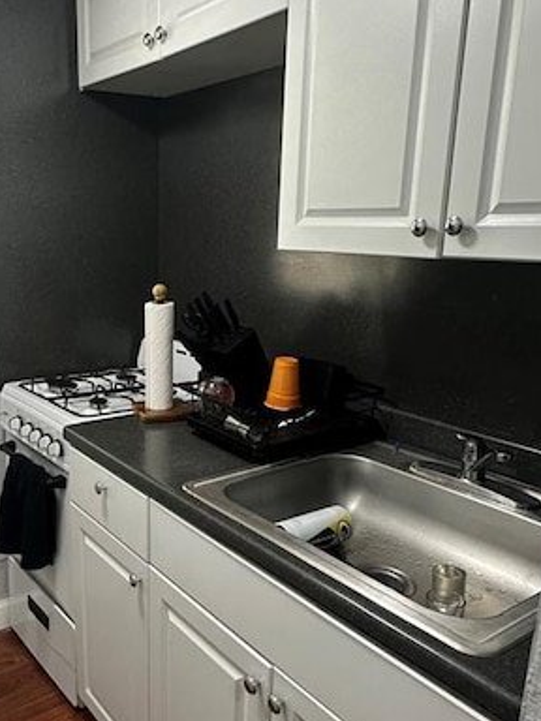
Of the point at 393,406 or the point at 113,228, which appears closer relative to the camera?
the point at 393,406

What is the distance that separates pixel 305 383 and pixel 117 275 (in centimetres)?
94

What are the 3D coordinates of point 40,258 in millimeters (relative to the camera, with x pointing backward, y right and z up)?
(-2154, -804, 353)

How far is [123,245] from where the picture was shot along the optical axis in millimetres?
2342

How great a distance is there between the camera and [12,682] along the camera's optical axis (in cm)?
200

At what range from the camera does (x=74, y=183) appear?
2190 millimetres

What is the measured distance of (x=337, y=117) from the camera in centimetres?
139

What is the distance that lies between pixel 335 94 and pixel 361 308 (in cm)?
59

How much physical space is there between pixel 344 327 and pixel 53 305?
103cm

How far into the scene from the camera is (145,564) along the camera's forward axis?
1442 mm

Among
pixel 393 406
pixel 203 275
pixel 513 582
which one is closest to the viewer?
pixel 513 582

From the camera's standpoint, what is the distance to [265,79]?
1.96 meters

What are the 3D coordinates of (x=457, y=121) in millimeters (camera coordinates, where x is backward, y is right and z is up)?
(-1214, 299, 402)

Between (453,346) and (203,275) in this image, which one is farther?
(203,275)

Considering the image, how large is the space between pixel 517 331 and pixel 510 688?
846 millimetres

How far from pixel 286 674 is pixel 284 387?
0.72 m

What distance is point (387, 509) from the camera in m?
1.57

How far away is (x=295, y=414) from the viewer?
5.32 feet

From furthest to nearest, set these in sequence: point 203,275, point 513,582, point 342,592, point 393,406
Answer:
1. point 203,275
2. point 393,406
3. point 513,582
4. point 342,592

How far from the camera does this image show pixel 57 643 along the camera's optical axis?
194 centimetres

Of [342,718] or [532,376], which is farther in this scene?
[532,376]

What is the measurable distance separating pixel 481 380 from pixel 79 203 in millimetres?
1426

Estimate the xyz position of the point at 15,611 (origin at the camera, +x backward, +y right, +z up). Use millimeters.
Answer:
(-2197, -934, -923)
